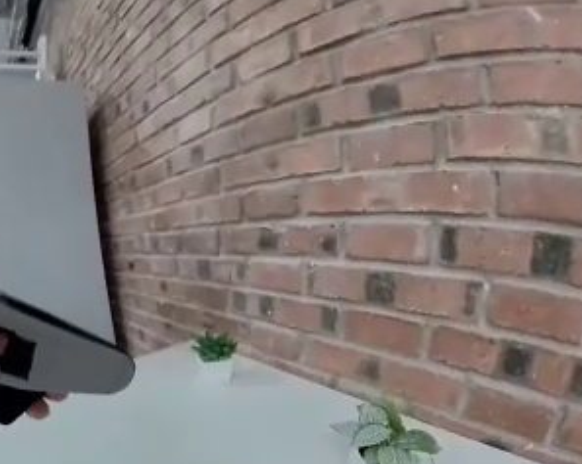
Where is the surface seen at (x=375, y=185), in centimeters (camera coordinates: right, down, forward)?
(10.7, -6.1, 40.6)

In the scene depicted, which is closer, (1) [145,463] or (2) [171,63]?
(1) [145,463]

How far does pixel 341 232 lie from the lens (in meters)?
0.434

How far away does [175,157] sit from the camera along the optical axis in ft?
2.119

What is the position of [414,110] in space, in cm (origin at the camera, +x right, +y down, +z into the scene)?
(15.0, -14.7, 37.4)

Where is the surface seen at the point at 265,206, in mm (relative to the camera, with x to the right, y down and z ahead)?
(-41, -42, 508)

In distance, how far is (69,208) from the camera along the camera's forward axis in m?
0.727

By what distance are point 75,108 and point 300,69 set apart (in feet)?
2.367

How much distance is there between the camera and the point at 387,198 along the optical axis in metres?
0.398

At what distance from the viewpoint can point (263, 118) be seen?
1.645 feet

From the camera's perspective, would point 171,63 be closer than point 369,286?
No

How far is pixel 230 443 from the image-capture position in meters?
0.289

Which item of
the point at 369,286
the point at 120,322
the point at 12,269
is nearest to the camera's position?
the point at 369,286

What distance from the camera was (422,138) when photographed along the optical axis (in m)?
0.371

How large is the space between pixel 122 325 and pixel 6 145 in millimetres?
710

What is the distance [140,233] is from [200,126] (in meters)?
0.371

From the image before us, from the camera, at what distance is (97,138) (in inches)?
35.86

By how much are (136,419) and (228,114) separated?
0.535 meters

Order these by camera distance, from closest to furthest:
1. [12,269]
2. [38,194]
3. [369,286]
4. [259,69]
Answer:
[369,286] → [259,69] → [12,269] → [38,194]

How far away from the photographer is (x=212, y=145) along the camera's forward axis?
1.884 ft

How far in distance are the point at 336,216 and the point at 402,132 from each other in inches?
5.38

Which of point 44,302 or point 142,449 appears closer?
point 142,449
